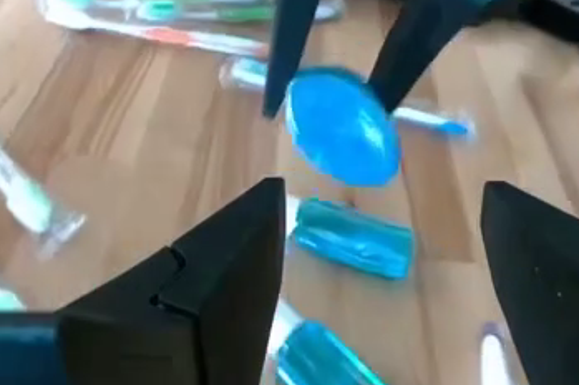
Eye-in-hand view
### Test item: indicate whether the toothbrush at x=50, y=221 is located left or right of the gripper.
left

### Distance from the jaw tips to the blue bottle at x=367, y=244 along the approach axis? Report lengths in m.
0.172

### From the hand camera, give the toothbrush at x=50, y=221's vertical offset from the gripper centerline. Report lengths in m. Positive means down.
0.096

### What's the depth of the toothbrush at x=50, y=221 in this frame? Report lengths in m.
0.290

